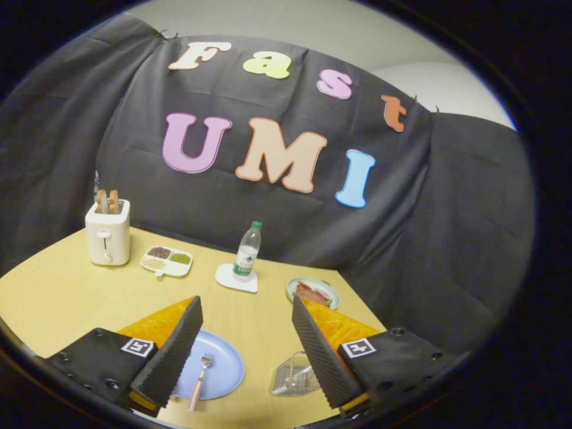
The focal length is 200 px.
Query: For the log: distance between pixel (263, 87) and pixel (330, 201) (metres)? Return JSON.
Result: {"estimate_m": 0.696}
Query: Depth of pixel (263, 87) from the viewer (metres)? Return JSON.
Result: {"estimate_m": 0.710}
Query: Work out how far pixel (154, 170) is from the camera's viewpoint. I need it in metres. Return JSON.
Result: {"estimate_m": 0.702}
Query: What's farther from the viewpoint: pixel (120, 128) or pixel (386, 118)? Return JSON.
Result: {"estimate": "pixel (386, 118)"}
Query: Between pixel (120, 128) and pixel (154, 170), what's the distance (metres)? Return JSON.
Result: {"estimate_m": 0.340}
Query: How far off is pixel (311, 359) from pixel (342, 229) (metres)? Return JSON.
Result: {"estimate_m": 0.920}
